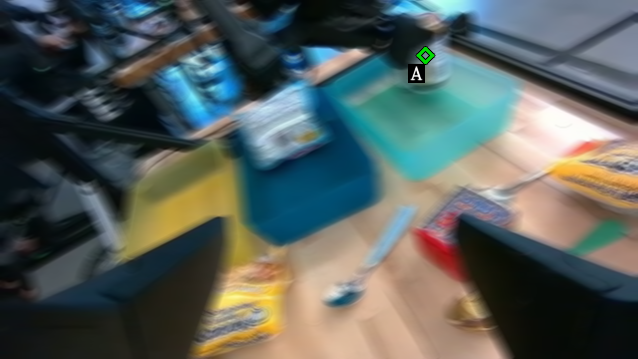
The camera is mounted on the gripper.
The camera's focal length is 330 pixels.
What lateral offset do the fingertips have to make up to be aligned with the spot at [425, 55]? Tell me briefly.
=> 14.6 cm right.
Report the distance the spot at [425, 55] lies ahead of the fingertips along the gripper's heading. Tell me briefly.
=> Still 41.2 cm.
